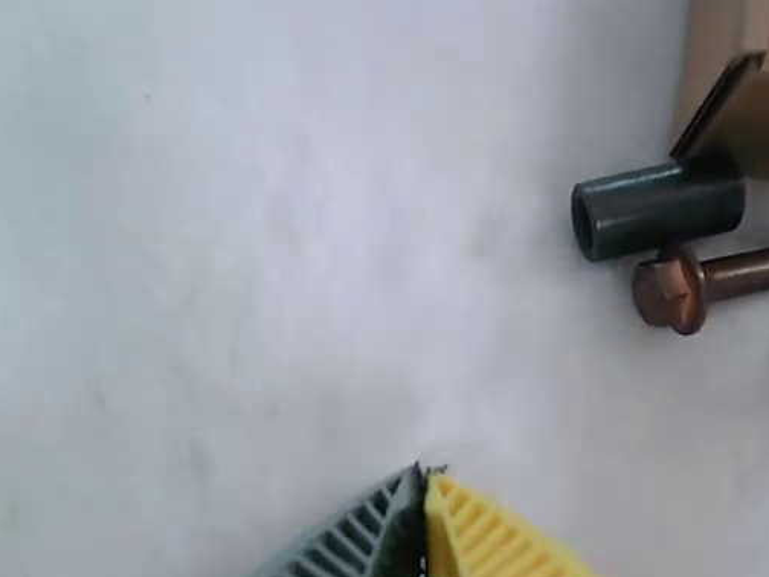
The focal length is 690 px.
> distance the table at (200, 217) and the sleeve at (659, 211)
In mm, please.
105
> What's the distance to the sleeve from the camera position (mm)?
149
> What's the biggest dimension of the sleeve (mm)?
37
